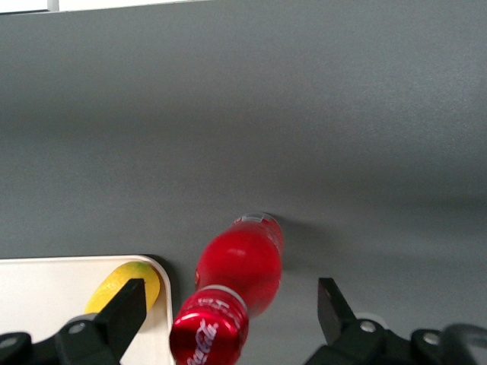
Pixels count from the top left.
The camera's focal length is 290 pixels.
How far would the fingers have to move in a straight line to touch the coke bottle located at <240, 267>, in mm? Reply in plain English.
Distance from the claw tips to the coke bottle located at <240, 267> is estimated at 14 millimeters.
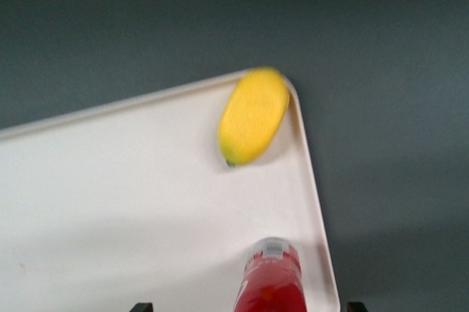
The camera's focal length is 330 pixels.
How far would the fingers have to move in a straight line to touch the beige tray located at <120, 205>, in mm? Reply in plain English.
Distance from the claw tips to the beige tray located at <120, 205> is estimated at 221 millimeters.
